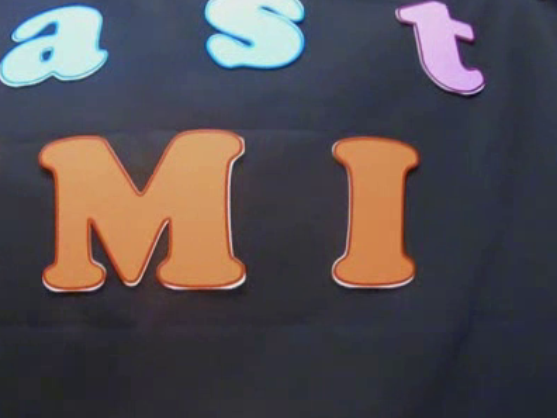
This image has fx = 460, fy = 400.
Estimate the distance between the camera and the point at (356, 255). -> approx. 0.805 m
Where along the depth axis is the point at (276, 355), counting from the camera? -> approx. 0.769 m
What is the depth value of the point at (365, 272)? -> approx. 0.802 m
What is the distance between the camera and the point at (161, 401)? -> approx. 0.743 m
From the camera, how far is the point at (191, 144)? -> approx. 0.815 m
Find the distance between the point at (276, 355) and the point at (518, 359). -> approx. 0.490 m
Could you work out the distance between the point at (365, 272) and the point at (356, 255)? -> approx. 0.037 m
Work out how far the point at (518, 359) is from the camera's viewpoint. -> approx. 0.787 m
